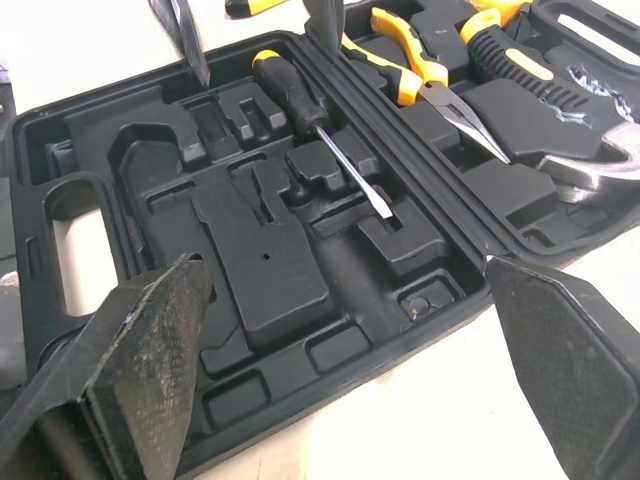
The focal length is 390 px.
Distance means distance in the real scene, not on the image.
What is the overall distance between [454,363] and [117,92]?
24.9 centimetres

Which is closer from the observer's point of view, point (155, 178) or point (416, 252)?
point (416, 252)

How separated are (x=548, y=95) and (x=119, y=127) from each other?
0.251 metres

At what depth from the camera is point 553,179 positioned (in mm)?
195

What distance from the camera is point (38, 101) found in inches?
11.27

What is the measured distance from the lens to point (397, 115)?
0.215 metres

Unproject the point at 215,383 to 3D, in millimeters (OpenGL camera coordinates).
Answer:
(-43, -59, -161)

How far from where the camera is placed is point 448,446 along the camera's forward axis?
5.77 inches

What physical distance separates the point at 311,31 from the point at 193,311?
239 mm

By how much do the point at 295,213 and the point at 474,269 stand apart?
9.0cm

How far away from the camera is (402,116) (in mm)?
213

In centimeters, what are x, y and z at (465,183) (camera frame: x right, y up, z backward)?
(6.9, 2.7, -18.5)

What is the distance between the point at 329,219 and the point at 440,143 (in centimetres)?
7.4

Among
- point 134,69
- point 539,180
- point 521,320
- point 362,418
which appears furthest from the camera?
point 134,69

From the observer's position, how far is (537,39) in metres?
0.259

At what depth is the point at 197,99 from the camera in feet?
0.836

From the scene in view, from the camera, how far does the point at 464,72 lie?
250 millimetres

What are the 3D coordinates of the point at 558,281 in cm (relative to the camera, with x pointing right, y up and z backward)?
(4.3, -0.7, -6.9)

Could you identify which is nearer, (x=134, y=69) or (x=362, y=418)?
(x=362, y=418)

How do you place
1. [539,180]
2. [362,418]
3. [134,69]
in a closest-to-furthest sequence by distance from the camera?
[362,418] < [539,180] < [134,69]

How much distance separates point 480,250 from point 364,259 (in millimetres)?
51

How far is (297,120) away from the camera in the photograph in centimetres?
22.8

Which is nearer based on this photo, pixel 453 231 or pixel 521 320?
pixel 521 320
